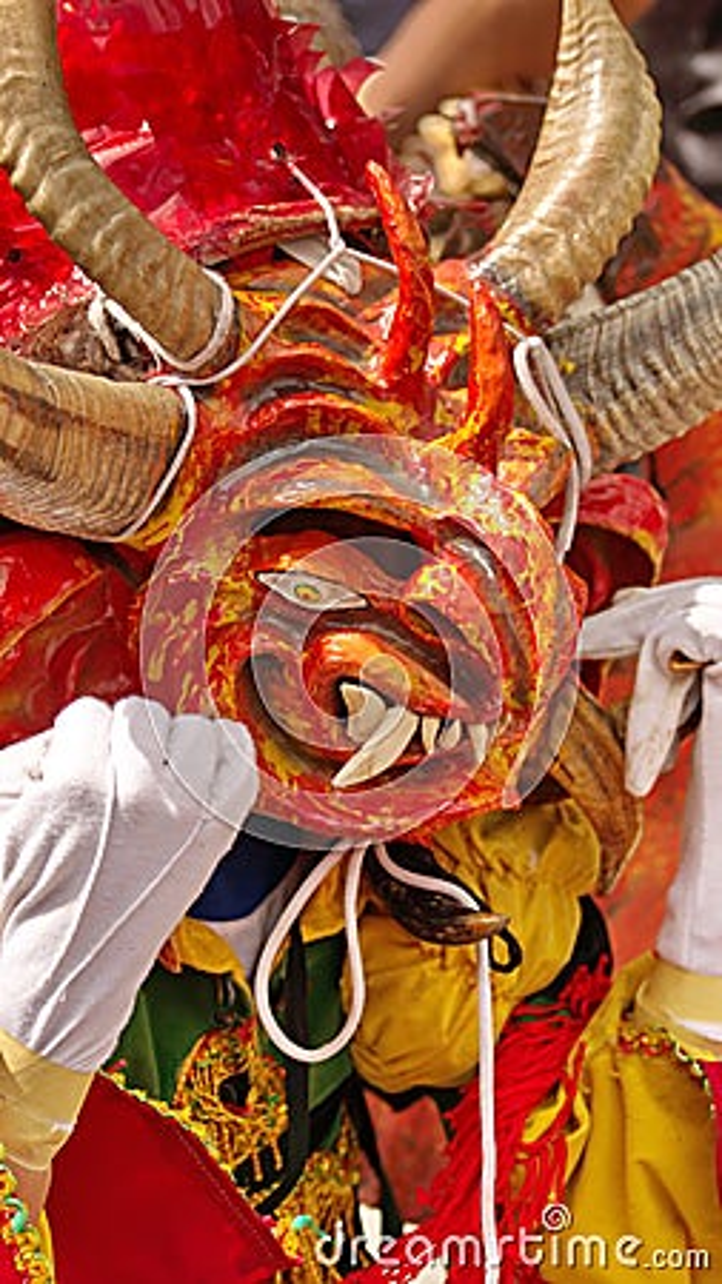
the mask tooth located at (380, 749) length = 0.05 m.
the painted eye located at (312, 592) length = 0.05 m.
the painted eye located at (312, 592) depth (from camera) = 1.65 m.
